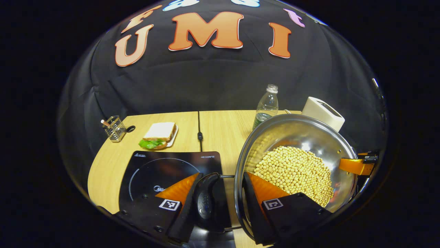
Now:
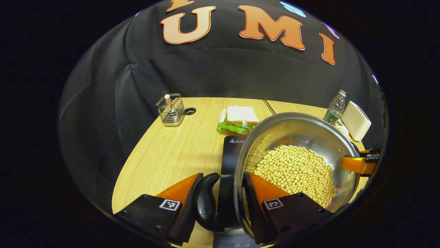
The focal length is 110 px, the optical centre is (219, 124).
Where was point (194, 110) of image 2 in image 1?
[134, 127]
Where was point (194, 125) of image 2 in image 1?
[129, 140]
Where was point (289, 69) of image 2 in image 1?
[226, 74]
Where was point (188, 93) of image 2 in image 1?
[139, 110]
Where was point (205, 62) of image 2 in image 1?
[144, 81]
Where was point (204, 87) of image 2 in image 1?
[148, 104]
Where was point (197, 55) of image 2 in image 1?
[139, 76]
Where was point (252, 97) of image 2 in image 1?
[191, 109]
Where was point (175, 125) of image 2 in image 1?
[117, 142]
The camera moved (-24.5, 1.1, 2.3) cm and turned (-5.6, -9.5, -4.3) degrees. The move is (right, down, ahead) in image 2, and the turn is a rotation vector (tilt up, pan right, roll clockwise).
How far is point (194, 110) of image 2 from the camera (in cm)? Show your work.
In image 1: (134, 127)
Lens distortion: too large to triangulate
Depth by eye ≈ 48.3 cm
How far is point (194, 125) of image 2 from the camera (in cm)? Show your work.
In image 1: (129, 140)
Lens distortion: too large to triangulate
Depth by eye ≈ 40.4 cm
